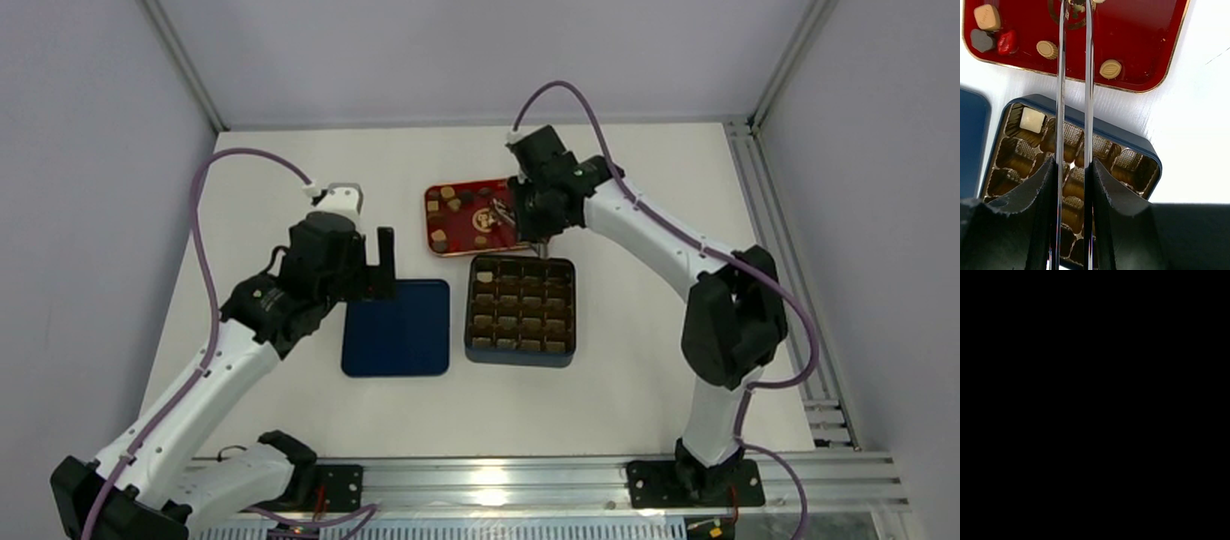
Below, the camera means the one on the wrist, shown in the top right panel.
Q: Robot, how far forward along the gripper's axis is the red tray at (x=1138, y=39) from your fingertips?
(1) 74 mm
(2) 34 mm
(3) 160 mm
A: 3
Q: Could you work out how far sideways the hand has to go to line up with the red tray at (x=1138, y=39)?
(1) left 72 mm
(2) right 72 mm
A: 2
